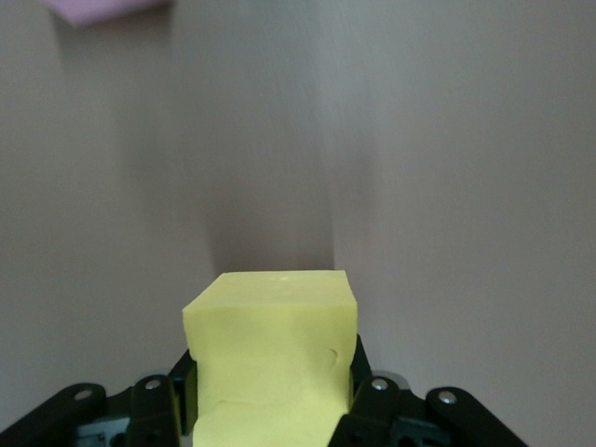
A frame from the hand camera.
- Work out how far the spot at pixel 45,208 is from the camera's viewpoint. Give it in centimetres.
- Maybe 21.3 cm.
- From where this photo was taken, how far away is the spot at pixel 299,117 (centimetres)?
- Estimated at 20.4 cm.
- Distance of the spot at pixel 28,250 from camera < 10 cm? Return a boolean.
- False
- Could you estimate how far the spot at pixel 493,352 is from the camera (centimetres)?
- The depth is 21.3 cm.
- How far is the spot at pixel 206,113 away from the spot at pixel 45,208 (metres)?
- Looks like 0.112 m.
